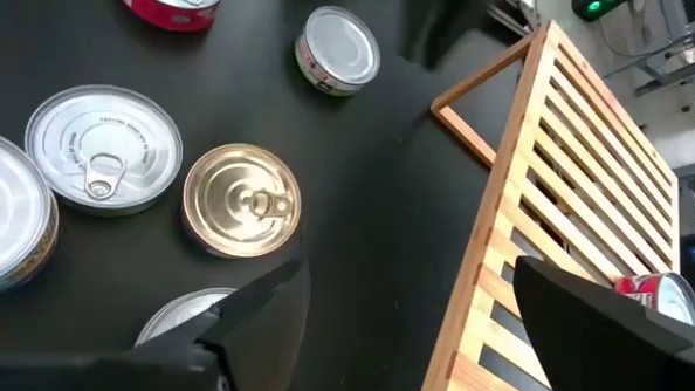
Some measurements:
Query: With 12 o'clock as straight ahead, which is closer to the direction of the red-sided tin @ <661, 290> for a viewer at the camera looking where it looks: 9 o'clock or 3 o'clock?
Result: 3 o'clock.
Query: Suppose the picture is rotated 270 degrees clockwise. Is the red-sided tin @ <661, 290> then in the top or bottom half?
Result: Top.
